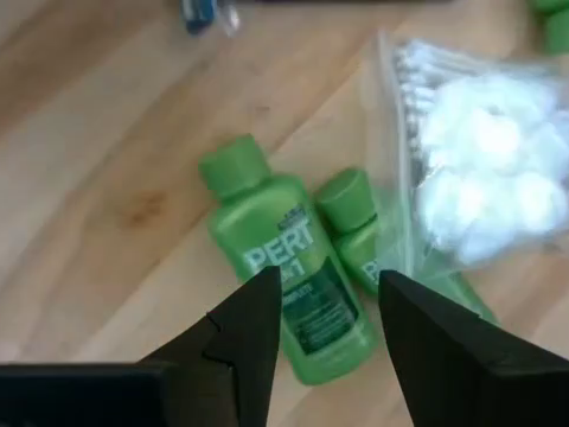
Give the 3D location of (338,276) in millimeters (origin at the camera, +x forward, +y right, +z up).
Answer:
(138, 20, -23)

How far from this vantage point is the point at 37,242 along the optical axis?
13.8 cm

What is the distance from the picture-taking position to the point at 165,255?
0.149 m

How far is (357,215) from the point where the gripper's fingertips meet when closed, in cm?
3.9

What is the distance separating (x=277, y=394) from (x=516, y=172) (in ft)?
0.454

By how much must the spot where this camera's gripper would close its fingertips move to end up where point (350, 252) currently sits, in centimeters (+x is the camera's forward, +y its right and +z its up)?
(2.9, 1.0, 0.6)

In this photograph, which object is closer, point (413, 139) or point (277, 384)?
point (413, 139)

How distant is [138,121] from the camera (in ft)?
0.450

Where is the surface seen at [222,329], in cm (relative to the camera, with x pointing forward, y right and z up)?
(6.9, -1.1, -2.1)

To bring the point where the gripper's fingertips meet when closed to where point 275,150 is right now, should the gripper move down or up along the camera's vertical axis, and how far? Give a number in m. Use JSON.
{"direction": "up", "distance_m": 0.045}

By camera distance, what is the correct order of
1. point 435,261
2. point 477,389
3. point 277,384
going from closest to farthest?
point 477,389 → point 435,261 → point 277,384

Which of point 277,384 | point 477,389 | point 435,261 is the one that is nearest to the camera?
point 477,389

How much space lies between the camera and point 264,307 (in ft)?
0.265

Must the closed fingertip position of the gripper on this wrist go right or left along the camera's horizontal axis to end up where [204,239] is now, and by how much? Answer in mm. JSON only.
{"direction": "left", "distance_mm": 45}

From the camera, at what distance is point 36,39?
0.412 ft

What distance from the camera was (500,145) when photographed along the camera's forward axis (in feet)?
0.473

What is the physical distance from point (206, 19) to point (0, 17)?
0.063m

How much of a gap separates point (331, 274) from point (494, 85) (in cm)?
9.6

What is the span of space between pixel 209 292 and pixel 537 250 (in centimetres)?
16.4

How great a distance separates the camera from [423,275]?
5.39 inches

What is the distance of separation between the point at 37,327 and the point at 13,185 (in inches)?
2.10

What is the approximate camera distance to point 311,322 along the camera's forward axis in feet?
0.454

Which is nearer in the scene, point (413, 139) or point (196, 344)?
point (196, 344)

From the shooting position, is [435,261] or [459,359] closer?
[459,359]

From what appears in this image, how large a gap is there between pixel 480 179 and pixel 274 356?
0.346 ft

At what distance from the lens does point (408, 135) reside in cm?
14.4

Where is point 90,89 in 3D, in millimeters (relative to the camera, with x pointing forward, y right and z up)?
(132, -66, 42)
